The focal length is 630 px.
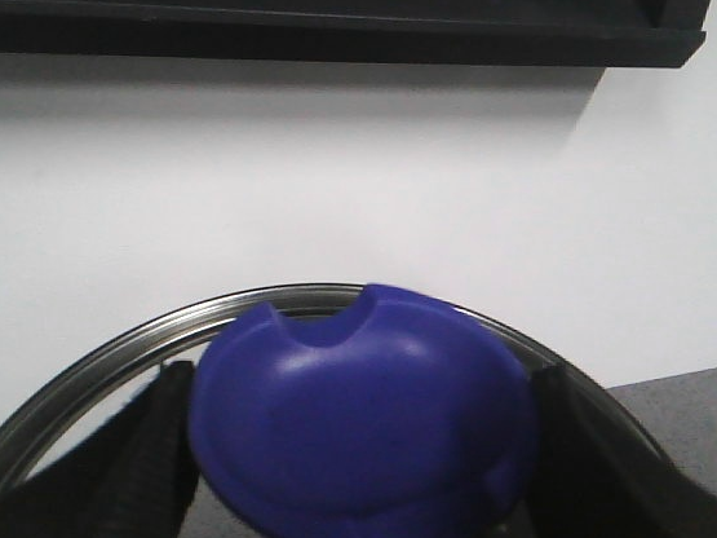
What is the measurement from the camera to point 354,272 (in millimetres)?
452

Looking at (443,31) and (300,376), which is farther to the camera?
(443,31)

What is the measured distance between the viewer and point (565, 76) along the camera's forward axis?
441mm

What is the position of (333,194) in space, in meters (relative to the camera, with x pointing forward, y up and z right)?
(0.419, 0.049, -0.016)

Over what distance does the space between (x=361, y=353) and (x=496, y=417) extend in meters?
0.026

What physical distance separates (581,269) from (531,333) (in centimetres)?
6.6

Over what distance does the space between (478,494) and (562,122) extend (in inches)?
15.86

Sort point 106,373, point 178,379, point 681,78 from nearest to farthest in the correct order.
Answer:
point 178,379, point 106,373, point 681,78

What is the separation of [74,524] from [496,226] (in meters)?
0.432

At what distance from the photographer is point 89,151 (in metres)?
0.355

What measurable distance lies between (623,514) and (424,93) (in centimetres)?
36.1

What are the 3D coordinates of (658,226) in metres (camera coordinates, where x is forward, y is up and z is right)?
(0.530, 0.035, 0.250)

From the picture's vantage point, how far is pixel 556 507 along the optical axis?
100 mm

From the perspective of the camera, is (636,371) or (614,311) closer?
(614,311)

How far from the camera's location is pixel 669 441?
0.530 meters

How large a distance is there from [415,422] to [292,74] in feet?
0.995

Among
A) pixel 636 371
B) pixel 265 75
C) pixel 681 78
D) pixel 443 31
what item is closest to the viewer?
pixel 443 31

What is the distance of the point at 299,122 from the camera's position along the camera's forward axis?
389mm

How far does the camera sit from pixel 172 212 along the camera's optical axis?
15.21 inches

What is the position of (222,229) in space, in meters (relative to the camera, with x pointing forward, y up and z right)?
(0.403, 0.025, -0.086)

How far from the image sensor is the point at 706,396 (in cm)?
58.2

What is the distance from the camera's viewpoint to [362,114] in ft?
1.317

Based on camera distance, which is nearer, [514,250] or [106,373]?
[106,373]
